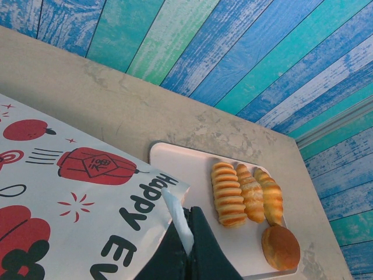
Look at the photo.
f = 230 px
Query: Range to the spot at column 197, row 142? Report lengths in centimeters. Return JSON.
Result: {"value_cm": 56.4}
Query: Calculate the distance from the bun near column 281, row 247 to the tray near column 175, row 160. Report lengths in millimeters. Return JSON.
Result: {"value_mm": 293}
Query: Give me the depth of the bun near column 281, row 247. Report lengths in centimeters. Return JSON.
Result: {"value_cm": 48.2}
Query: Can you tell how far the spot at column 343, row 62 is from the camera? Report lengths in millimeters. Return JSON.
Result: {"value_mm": 623}
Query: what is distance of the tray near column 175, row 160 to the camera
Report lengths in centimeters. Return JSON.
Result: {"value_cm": 48.7}
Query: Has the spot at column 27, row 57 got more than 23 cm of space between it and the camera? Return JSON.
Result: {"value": true}
